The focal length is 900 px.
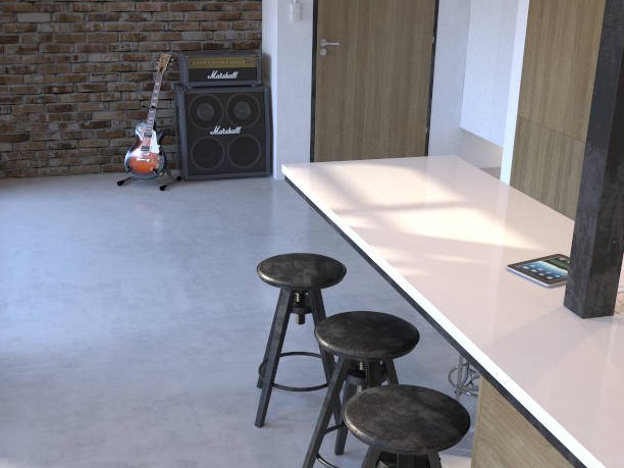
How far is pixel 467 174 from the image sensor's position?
3.86 m

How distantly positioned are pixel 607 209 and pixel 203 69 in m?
4.92

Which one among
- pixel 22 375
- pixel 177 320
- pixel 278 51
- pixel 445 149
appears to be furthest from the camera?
pixel 445 149

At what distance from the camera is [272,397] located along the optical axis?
3833mm

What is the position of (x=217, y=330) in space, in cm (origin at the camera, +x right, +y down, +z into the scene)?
(-47, 48, 446)

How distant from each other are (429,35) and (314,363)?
3.77 meters

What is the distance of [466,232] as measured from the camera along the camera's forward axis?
10.2 feet

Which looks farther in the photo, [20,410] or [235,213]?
[235,213]

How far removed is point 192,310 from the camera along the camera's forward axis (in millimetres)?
4692

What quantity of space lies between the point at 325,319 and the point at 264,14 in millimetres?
4493

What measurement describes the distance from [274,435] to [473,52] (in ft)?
14.6

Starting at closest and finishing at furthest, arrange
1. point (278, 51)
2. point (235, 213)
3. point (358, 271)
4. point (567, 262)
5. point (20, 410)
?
point (567, 262), point (20, 410), point (358, 271), point (235, 213), point (278, 51)

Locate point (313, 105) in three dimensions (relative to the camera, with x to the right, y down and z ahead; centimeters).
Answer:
(1, -98, 704)

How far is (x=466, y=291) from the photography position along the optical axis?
2.62 metres

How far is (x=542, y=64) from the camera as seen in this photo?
5.19 m

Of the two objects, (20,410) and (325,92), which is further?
(325,92)

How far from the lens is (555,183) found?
5132 millimetres

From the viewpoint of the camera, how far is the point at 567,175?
16.4 feet

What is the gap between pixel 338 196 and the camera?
11.5 feet

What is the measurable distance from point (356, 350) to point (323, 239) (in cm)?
297

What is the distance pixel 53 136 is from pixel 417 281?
16.3ft

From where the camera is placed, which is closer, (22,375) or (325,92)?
(22,375)

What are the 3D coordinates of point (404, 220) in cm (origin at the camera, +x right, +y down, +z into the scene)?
(33, -5, 324)
